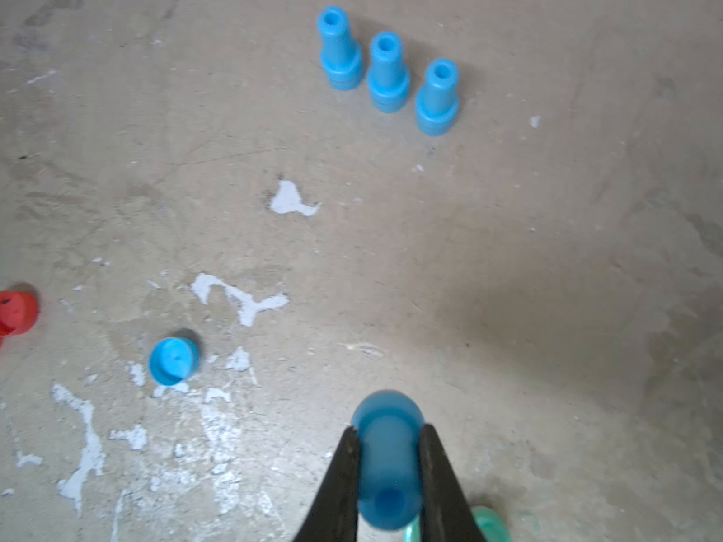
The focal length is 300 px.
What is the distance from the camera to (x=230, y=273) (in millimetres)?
199

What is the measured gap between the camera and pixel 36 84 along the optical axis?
229 millimetres

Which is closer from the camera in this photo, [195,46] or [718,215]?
[718,215]

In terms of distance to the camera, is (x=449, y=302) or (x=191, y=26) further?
(x=191, y=26)

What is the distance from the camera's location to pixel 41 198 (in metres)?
0.219

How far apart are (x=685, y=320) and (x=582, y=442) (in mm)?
91

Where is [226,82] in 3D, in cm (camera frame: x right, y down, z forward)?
(-9.0, -11.9, 21.4)

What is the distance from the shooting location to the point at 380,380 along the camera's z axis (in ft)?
0.597

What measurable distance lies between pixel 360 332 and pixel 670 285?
7.39 inches

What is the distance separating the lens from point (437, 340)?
0.181 meters

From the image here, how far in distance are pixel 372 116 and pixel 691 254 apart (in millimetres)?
212

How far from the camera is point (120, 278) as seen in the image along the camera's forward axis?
0.680ft

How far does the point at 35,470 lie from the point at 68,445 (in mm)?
23

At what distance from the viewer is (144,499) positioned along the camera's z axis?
0.626 feet

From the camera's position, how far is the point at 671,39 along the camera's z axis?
0.602 ft

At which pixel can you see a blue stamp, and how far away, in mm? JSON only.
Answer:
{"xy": [388, 465], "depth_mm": 78}

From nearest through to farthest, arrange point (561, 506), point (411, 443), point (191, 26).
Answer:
1. point (411, 443)
2. point (561, 506)
3. point (191, 26)

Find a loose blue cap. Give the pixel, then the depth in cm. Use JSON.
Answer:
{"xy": [172, 361], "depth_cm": 19.6}

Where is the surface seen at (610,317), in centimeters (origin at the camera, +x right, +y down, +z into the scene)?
(14.9, 2.6, 17.0)
